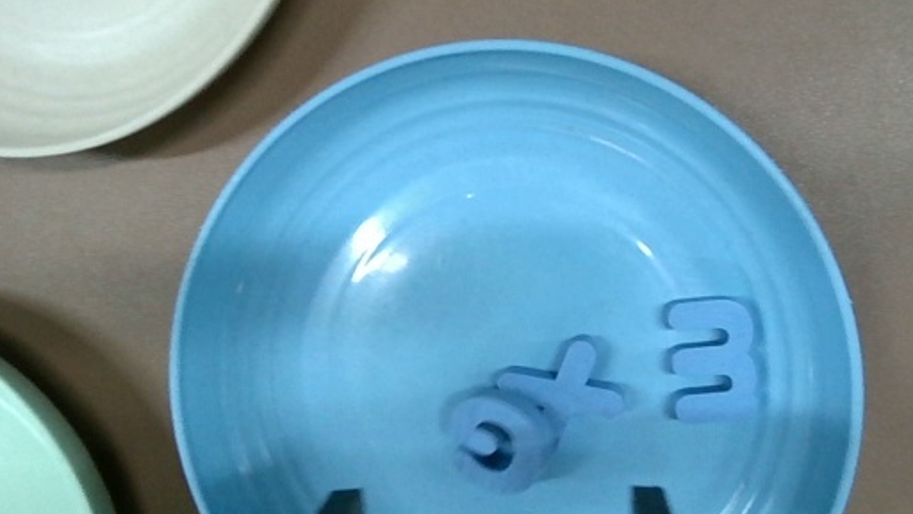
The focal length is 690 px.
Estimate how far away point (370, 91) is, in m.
0.196
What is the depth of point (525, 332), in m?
0.216
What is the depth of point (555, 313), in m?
0.214
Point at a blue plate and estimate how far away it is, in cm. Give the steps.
Position in the image: (327, 227)
Endpoints: (170, 364), (862, 364)
Span in pixels = 862 - 170 = 692 px
Actual span: about 19.6 cm
Depth = focal length * actual span / span in pixels = 690 * 19.6 / 692 = 19.5 cm
